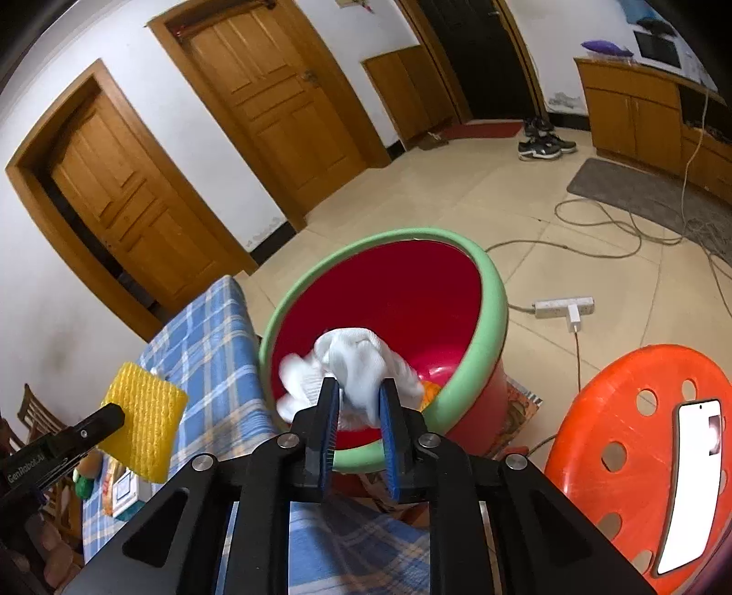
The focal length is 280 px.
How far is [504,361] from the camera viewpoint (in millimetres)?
677

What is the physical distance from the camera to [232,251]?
5.711 feet

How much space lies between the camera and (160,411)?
14.8cm

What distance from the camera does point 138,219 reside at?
1495 mm

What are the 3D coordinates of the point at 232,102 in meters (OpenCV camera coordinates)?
(-0.886, -1.468, 1.416)

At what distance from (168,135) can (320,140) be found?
115.5 centimetres

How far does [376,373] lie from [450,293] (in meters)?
0.222

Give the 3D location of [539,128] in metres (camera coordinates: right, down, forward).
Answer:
(1.240, -1.274, 1.343)

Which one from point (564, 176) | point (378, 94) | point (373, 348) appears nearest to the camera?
point (373, 348)

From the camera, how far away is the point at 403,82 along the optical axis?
5.698ft

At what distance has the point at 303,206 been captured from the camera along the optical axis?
2060mm

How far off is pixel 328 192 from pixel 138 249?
1.576 meters

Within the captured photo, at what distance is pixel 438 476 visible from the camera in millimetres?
62

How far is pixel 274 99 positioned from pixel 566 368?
2273 millimetres

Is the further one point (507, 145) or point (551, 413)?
point (507, 145)

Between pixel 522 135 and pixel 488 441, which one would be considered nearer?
pixel 488 441

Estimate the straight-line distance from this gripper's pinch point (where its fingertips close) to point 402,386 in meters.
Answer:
0.021

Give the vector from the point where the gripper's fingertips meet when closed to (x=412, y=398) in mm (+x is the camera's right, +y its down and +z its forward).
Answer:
(25, 7, 8)

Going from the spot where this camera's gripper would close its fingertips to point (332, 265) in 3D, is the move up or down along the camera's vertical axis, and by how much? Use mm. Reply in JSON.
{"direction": "up", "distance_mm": 93}

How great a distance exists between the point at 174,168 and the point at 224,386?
1724mm

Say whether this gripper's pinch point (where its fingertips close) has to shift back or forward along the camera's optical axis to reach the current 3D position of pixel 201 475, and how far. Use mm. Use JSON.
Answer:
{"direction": "back", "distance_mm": 72}

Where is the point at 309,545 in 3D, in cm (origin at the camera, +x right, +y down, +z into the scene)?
(-2.9, 13.1, 11.9)

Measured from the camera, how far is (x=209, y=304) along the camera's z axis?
0.396 metres

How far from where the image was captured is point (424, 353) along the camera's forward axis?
17.21 inches

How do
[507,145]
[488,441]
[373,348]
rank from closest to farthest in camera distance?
[373,348], [488,441], [507,145]

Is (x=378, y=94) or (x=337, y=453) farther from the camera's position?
(x=378, y=94)

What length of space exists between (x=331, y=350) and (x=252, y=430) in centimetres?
12.1
